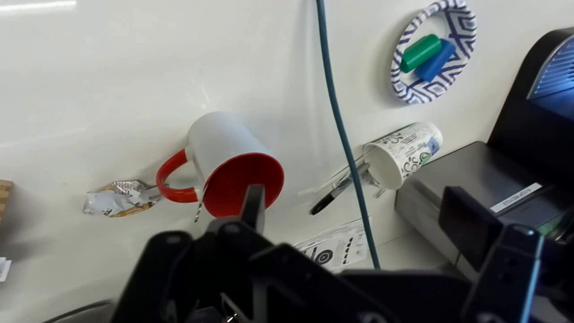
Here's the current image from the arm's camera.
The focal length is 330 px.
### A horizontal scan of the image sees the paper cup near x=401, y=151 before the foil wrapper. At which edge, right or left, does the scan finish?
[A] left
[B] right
[A] left

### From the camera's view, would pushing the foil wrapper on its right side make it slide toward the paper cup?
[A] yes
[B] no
[B] no

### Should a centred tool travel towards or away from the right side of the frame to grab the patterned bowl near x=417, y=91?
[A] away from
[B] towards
[B] towards

